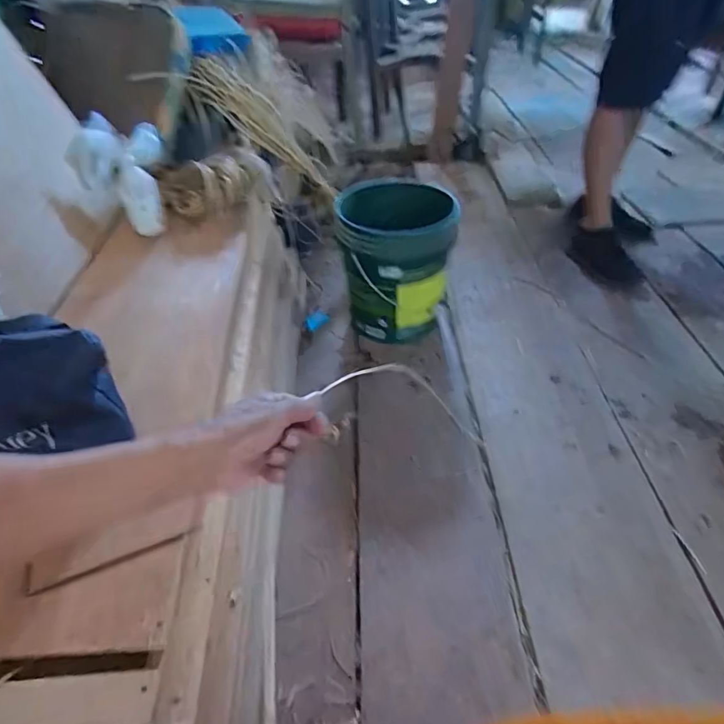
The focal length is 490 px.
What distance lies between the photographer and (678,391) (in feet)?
3.71

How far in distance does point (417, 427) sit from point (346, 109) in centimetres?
215.0

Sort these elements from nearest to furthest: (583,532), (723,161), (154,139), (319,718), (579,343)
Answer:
(319,718) → (583,532) → (154,139) → (579,343) → (723,161)

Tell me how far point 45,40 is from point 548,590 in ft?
6.16

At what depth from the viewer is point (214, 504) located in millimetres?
668

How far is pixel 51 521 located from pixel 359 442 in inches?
29.23

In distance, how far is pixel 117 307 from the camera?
90.1 cm

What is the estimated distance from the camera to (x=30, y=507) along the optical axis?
0.34 m

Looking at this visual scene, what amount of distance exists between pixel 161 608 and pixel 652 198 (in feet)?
6.88

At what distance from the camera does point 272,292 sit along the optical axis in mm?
1151

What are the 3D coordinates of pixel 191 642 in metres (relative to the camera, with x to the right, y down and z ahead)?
(-0.195, 0.321, 0.568)

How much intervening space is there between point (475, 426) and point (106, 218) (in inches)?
36.87

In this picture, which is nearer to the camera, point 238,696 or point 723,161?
point 238,696

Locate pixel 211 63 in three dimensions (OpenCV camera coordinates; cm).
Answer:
(-38.1, -75.7, 125.4)

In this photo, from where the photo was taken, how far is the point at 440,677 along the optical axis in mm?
733

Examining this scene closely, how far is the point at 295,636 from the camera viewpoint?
810 millimetres

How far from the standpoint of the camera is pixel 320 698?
741 millimetres

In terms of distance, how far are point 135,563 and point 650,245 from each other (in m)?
1.70

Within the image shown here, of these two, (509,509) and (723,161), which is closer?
(509,509)

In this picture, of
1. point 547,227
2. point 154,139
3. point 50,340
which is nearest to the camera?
point 50,340

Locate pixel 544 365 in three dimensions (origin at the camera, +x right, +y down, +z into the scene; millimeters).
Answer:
(449, 8, 1216)

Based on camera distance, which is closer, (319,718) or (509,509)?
(319,718)

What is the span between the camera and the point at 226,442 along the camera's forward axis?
39.3 centimetres
